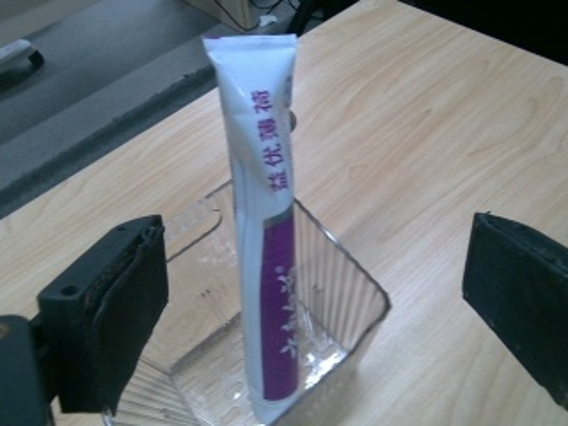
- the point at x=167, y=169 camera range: 34 centimeters.
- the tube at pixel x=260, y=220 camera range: 16 centimeters.
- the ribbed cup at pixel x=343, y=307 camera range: 20 centimeters.
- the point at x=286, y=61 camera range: 15 centimeters.
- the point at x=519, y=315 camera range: 8 centimeters.
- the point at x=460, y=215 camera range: 29 centimeters.
